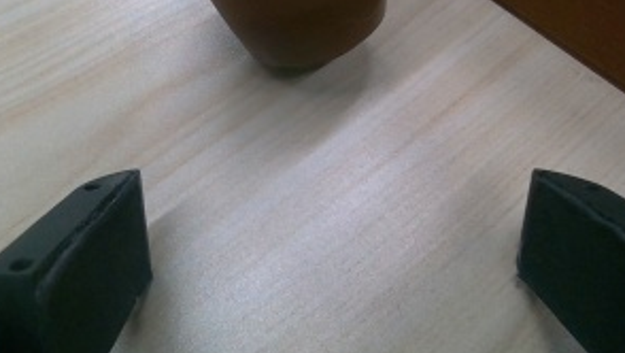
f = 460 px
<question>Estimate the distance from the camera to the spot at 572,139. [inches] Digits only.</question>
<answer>4.8</answer>
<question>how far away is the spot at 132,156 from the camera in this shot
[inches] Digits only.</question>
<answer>4.6</answer>
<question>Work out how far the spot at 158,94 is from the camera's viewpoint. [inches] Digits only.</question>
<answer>4.9</answer>
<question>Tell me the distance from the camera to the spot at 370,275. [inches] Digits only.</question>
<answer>4.1</answer>
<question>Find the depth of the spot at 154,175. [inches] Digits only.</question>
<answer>4.5</answer>
